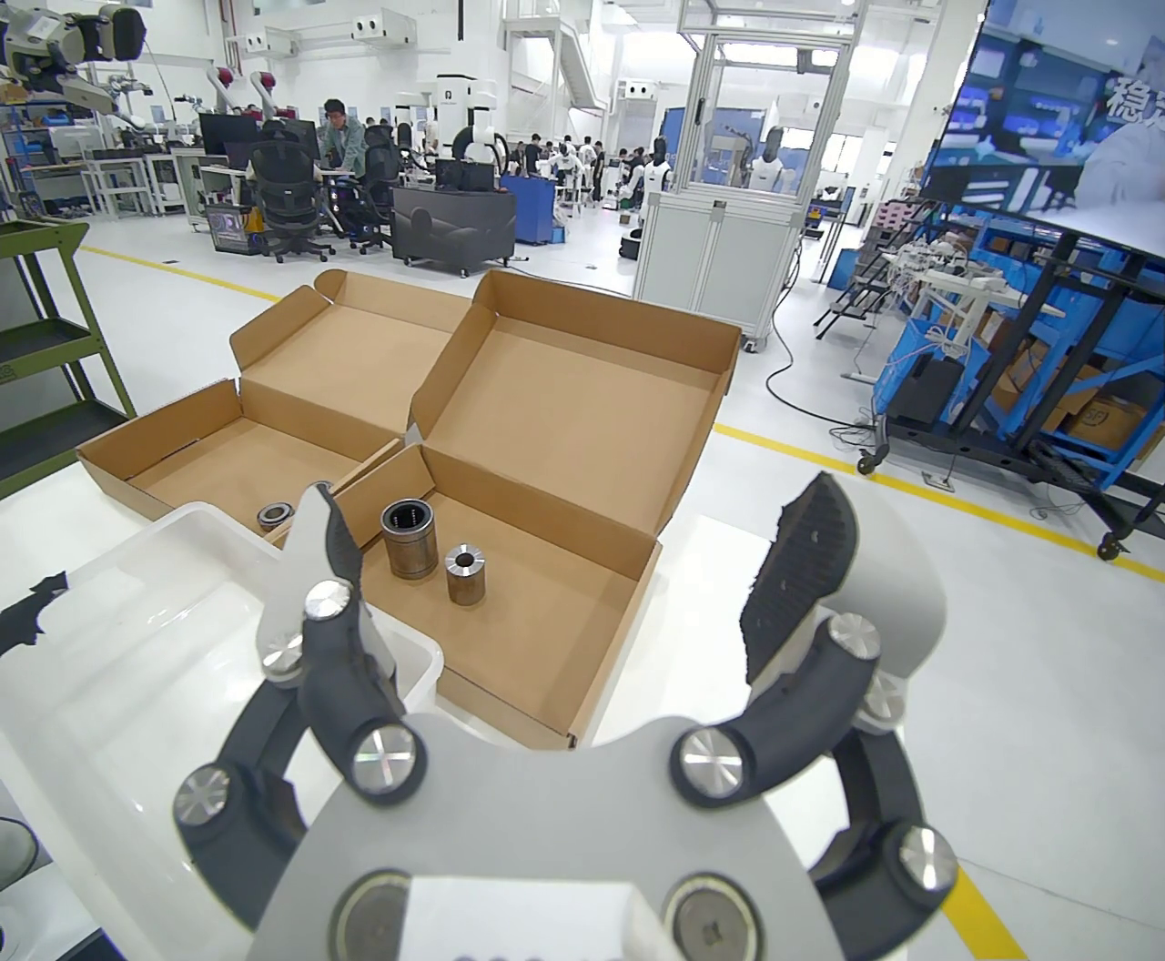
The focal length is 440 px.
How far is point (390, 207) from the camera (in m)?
3.330
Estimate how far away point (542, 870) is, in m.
0.048
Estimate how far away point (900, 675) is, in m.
0.075
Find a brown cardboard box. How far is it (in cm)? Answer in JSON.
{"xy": [333, 369], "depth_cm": 62.5}
